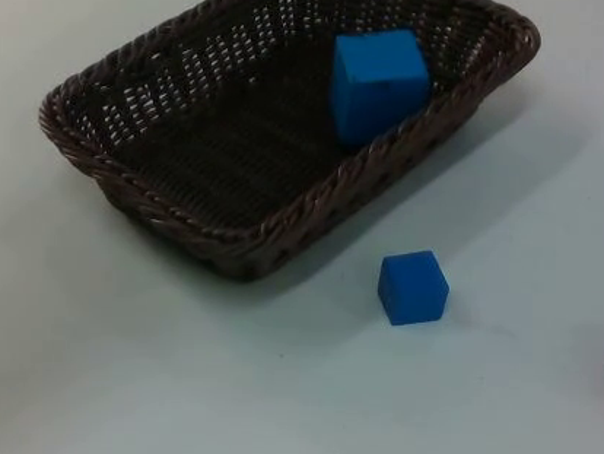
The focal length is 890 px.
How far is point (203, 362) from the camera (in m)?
0.491
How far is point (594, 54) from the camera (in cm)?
65.4
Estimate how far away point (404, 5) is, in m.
0.615
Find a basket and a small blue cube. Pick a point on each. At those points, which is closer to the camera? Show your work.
Basket: pixel (200, 126), depth: about 60.6 cm
Small blue cube: pixel (412, 285), depth: about 48.2 cm
Comparison: 48.2 < 60.6
Closer to the camera: small blue cube
